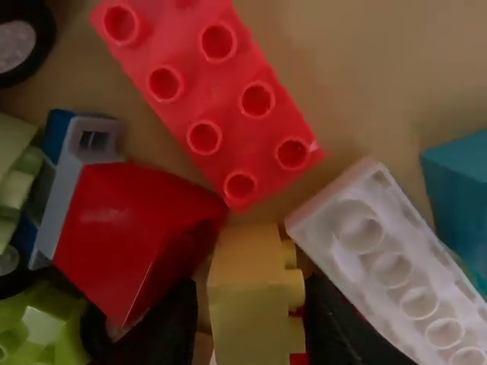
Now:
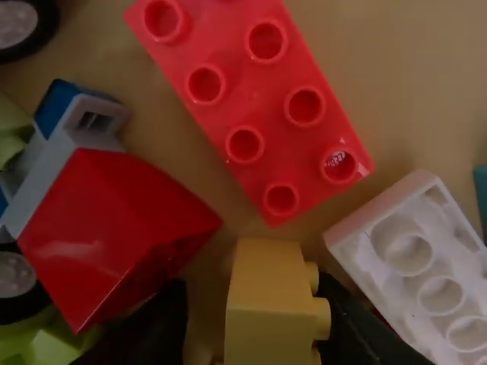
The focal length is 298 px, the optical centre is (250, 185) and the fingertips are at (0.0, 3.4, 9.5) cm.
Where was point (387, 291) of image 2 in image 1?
[345, 269]
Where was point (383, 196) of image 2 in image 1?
[335, 182]
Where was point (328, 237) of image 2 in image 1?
[288, 221]
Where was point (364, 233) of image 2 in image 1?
[321, 216]
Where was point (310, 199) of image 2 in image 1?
[267, 186]
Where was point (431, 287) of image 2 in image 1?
[384, 263]
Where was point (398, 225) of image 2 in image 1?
[350, 208]
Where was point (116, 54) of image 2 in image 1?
[98, 67]
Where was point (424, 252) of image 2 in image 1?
[376, 231]
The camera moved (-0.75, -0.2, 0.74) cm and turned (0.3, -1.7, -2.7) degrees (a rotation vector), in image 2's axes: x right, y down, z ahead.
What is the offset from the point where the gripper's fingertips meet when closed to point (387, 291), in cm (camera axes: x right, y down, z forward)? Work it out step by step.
Match in image 1: (345, 269)
Lens distortion: small
With the camera's turn undone = (345, 269) rotated by (-0.3, 1.7, 2.7) degrees = (351, 276)
Disparity in x = 351 − 387 = -36 px
Pixels from centre = 351 − 250 = 101 px
Depth = (focal length × move right − pixels from centre × move ahead) / disparity = (298 × (-0.75) − 101 × 0.74) / (-36) = (-223.5 − 74.74) / (-36) = -298.24 / (-36) = 8.3 cm
Right of the camera = (x − centre x) × depth / focal length = (387 − 250) × 8.3 / 298 = 3.8 cm
Down from the camera = (y − centre y) × depth / focal length = (291 − 185) × 8.3 / 298 = 3.0 cm
Offset = (right, down, depth) − fingertips = (3.8, 3.0, 8.3) − (0.0, 3.4, 9.5) = (3.8, -0.4, -1.2) cm
Between the fingers? maybe
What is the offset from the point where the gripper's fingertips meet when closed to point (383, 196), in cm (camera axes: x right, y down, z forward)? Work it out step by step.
Match in image 1: (335, 182)
Lens distortion: small
With the camera's turn undone = (335, 182) rotated by (-0.3, 1.7, 2.7) degrees = (345, 188)
Disparity in x = 345 − 383 = -38 px
Pixels from centre = 345 − 250 = 95 px
Depth = (focal length × move right − pixels from centre × move ahead) / disparity = (298 × (-0.75) − 95 × 0.74) / (-38) = (-223.5 − 70.3) / (-38) = -293.8 / (-38) = 7.7 cm
Right of the camera = (x − centre x) × depth / focal length = (383 − 250) × 7.7 / 298 = 3.4 cm
Down from the camera = (y − centre y) × depth / focal length = (196 − 185) × 7.7 / 298 = 0.3 cm
Offset = (right, down, depth) − fingertips = (3.4, 0.3, 7.7) − (0.0, 3.4, 9.5) = (3.4, -3.1, -1.8) cm
Between the fingers? no
